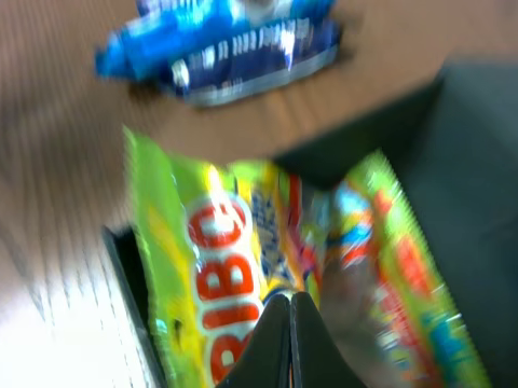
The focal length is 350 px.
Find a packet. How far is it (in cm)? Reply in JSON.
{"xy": [256, 60], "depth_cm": 25.6}
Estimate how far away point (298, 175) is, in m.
0.17
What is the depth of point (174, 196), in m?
0.12
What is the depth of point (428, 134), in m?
0.19
